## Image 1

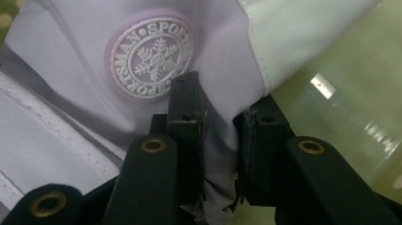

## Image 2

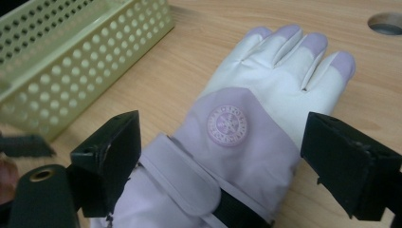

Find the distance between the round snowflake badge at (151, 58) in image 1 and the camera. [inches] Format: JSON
{"result_in": 3.4}
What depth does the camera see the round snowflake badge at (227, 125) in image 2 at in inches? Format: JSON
{"result_in": 5.5}
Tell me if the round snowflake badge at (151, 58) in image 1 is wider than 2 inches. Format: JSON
{"result": false}
